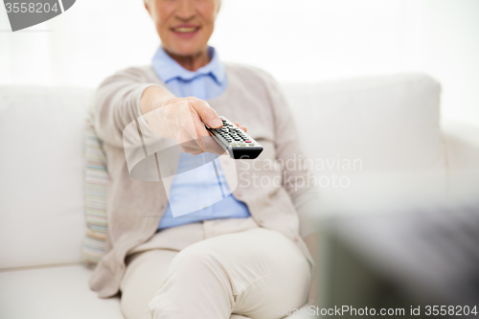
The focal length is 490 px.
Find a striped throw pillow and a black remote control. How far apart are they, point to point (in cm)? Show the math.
Striped throw pillow: at (95, 196), depth ≈ 130.1 cm
Black remote control: at (235, 141), depth ≈ 80.8 cm
Difference in the image plane ≈ 39.4 cm
Depth difference = 130.1 - 80.8 = 49.3 cm
Total distance = √(difference in the image plane² + depth difference²) = √(39.4² + 49.3²) = 63.1 cm
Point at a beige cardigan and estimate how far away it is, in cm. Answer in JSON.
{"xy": [152, 198], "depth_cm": 119.3}
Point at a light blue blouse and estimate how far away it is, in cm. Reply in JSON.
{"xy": [194, 177], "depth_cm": 114.4}
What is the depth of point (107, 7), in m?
1.58
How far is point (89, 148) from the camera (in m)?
1.30
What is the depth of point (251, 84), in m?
1.39
